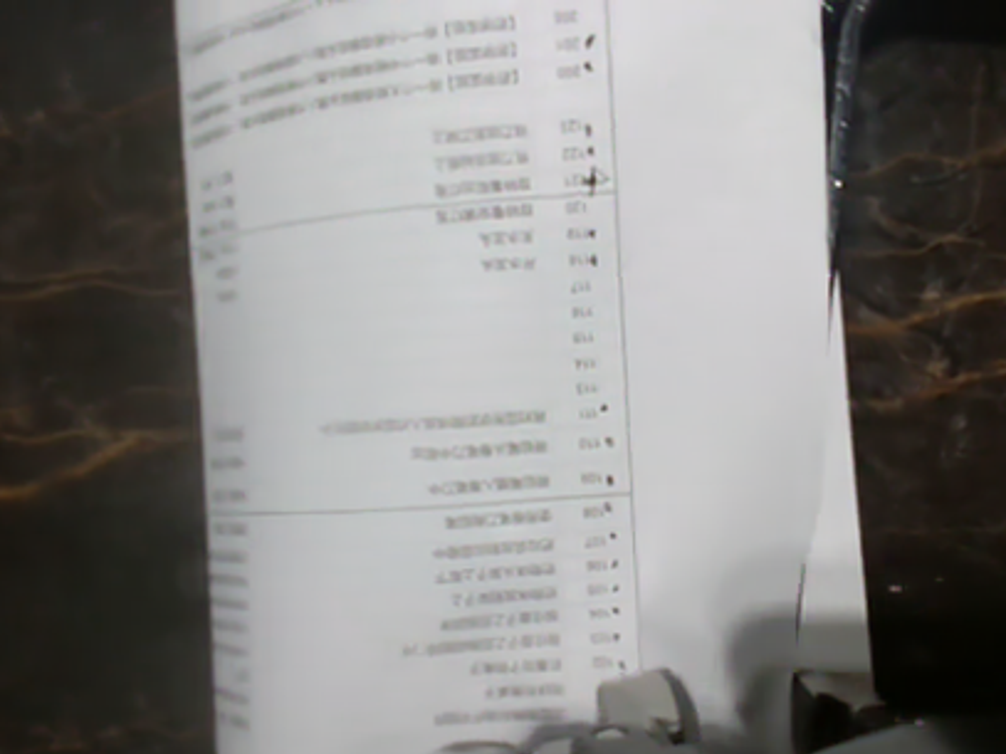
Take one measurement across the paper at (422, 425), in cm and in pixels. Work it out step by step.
True size ≈ 14.0 cm
Opposite edges: (205, 436), (823, 406)
Size in the image = √((823 − 205)² + (436 − 406)²) = 619 px
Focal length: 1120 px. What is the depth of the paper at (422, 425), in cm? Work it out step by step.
Distance from the camera = focal length × true size / size in the image = 1120 × 14.0 / 619 = 25.3 cm
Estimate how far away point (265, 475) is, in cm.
25.7
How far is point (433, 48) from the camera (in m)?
0.251
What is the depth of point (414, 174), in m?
0.250
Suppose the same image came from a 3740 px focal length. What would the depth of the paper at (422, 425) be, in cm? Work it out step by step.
Distance from the camera = focal length × true size / size in the image = 3740 × 14.0 / 619 = 84.6 cm
